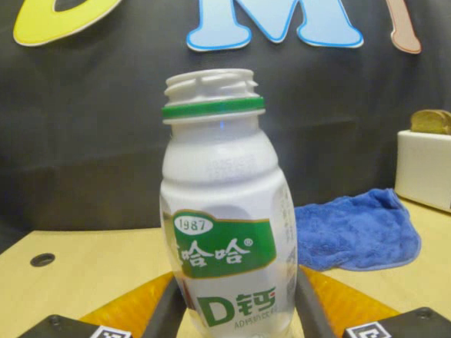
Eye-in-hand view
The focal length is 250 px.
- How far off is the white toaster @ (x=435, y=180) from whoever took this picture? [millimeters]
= 401
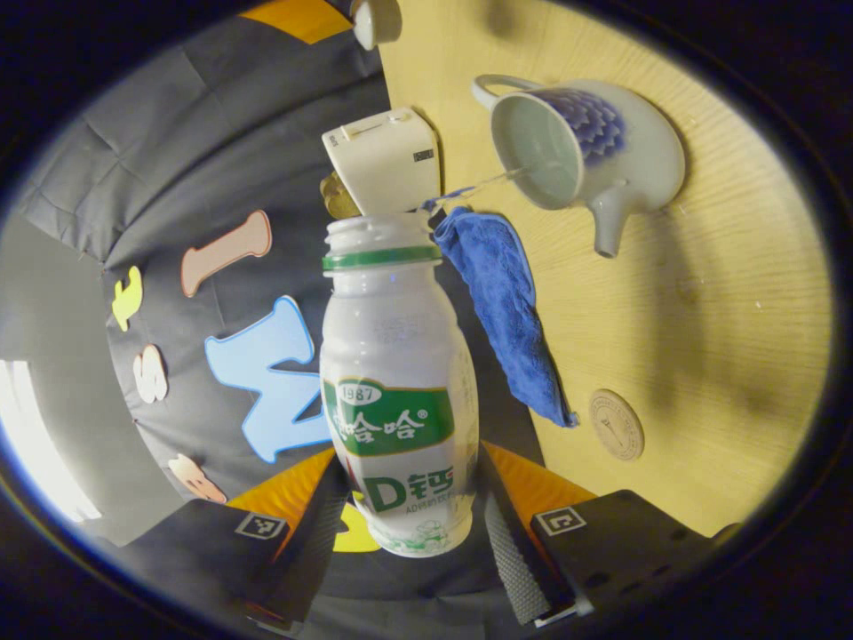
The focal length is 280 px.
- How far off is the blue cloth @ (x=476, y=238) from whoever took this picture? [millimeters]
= 412
